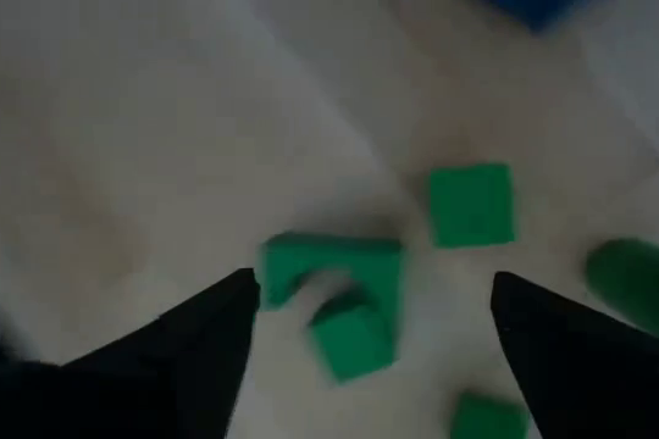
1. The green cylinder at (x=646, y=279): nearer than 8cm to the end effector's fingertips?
no
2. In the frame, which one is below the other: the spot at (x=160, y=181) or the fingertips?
the fingertips
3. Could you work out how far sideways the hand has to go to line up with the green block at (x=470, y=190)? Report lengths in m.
right by 0.038m
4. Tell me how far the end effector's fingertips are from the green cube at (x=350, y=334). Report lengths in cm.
6.3cm
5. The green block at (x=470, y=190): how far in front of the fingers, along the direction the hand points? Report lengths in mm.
43mm
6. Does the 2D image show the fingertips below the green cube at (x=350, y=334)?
no
